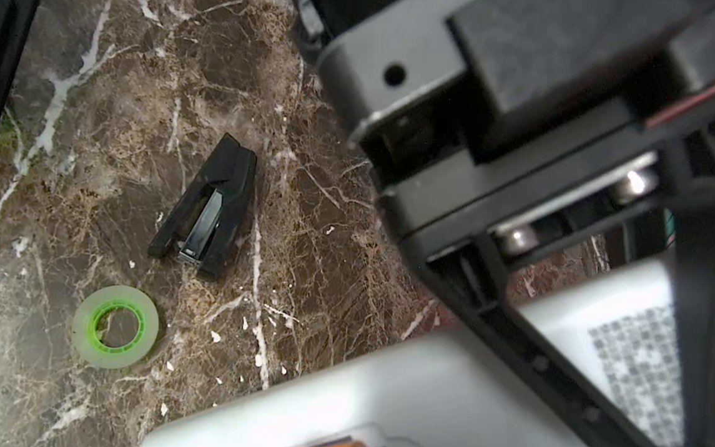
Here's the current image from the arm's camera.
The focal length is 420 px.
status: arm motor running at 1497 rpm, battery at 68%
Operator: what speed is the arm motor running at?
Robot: the arm motor is running at 1497 rpm.
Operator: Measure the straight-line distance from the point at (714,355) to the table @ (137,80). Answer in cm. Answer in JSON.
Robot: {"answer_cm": 37.9}
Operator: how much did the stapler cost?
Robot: i can't tell the stapler's price from a photo.
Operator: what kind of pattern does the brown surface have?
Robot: marbled with pale veins
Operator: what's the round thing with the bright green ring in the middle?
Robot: it's a roll of tape.
